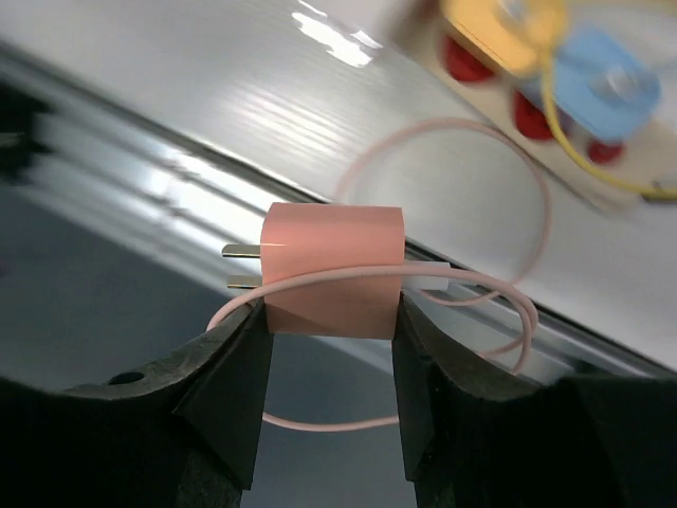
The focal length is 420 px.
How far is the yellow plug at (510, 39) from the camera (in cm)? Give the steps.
Actual span: about 4.0 cm
Opposite edges: (455, 39), (561, 39)
Apparent span = 561 - 455 = 106 px
Distance = focal length * actual span / apparent span = 420 * 4.0 / 106 = 15.8 cm
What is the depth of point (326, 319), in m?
0.133
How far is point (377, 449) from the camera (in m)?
0.345
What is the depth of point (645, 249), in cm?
24.7
